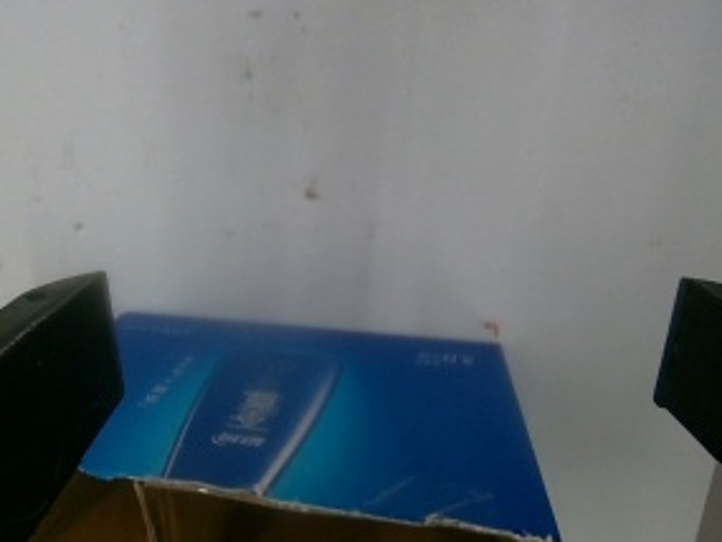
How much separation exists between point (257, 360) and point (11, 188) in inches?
7.99

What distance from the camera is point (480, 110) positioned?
304 mm

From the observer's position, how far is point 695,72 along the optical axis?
290 mm

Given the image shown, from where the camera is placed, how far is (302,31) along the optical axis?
0.984 feet

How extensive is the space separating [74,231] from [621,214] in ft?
1.09

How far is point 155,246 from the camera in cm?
34.5

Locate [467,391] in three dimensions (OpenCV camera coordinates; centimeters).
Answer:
(5.3, 6.1, 28.2)

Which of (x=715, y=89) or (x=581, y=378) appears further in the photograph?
(x=581, y=378)

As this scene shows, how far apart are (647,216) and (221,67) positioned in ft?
0.83

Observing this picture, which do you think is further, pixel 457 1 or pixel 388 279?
pixel 388 279

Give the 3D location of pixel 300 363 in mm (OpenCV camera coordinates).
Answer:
(-34, 50, 299)

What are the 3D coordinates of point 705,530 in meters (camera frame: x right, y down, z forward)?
(0.231, 0.175, 0.379)

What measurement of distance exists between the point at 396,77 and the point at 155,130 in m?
0.14

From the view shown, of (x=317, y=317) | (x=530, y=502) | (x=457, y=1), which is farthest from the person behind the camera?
(x=317, y=317)

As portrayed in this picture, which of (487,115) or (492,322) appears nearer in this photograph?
(487,115)

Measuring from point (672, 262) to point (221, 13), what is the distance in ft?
0.95

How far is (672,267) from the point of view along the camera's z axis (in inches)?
12.61

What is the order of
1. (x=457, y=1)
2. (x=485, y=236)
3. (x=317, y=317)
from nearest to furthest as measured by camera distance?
(x=457, y=1) → (x=485, y=236) → (x=317, y=317)

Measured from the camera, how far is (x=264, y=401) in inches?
10.21

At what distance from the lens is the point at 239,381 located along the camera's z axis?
27.6 centimetres

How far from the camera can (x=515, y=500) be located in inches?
8.06

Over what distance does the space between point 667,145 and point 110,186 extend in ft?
1.06

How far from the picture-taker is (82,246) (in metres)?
0.35
